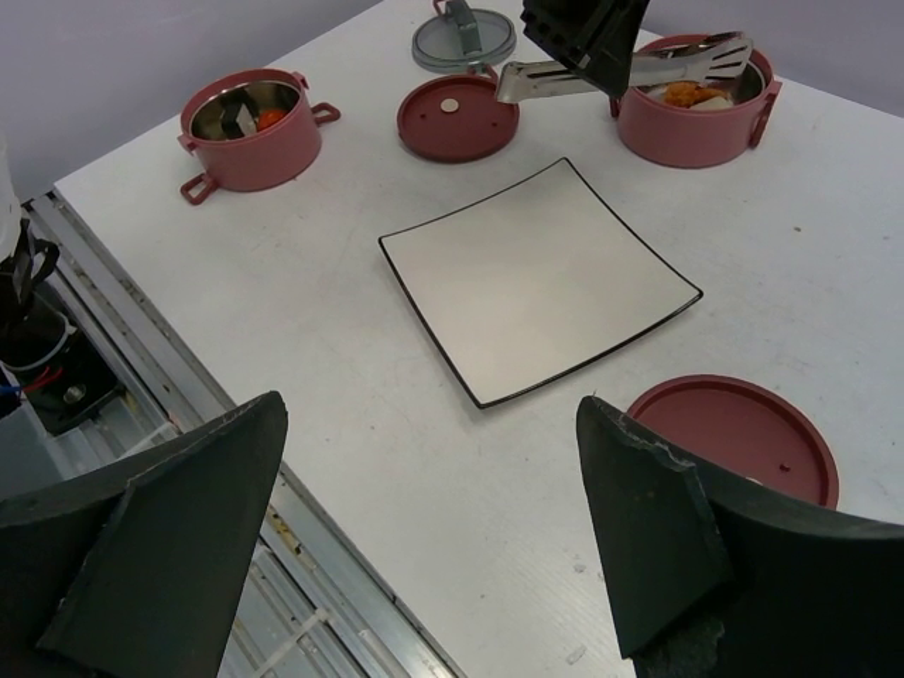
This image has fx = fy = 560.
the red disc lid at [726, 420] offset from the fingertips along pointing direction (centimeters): 13.9
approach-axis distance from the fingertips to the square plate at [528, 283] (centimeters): 28.4
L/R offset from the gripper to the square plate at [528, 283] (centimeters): 7.4 to the right
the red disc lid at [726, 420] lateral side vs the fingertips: right
